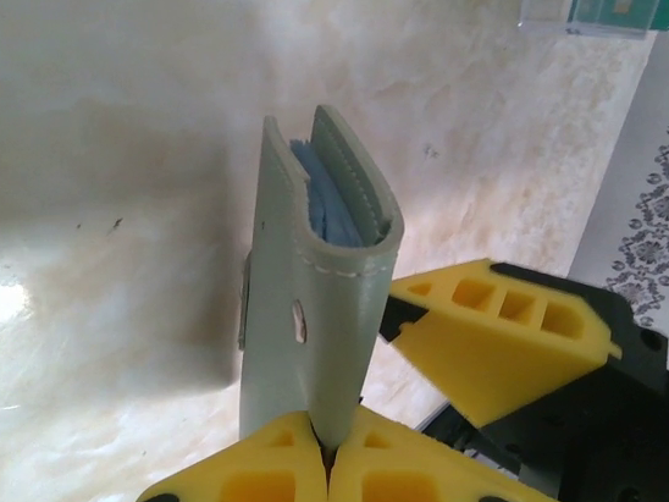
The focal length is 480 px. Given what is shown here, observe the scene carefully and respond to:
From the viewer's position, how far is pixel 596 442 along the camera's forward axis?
5.37 inches

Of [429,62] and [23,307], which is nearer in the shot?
[23,307]

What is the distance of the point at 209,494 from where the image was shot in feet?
0.206

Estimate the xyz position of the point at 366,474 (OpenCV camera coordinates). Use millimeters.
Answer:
(5, 32, 68)

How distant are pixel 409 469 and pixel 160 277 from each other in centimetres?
9.4

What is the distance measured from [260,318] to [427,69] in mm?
137

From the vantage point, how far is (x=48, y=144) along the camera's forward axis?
0.336 ft

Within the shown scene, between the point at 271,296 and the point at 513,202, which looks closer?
the point at 271,296

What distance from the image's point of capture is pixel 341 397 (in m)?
0.075

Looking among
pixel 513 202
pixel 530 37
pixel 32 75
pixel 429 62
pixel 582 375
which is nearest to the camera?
pixel 32 75

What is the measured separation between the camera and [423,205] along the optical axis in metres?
0.245

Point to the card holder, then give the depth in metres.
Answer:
[310,325], 0.076 metres

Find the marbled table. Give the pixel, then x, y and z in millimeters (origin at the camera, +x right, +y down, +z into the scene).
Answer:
[90,215], at (-59, -9, 115)

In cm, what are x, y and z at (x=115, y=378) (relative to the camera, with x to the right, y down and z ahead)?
(-6.4, 3.7, 13.6)

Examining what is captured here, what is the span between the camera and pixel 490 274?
13.7cm

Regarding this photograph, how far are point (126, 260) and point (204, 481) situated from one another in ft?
0.255

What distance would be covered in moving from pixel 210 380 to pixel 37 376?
0.200ft

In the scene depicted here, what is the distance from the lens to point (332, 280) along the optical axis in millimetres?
65

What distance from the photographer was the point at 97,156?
11.1 centimetres
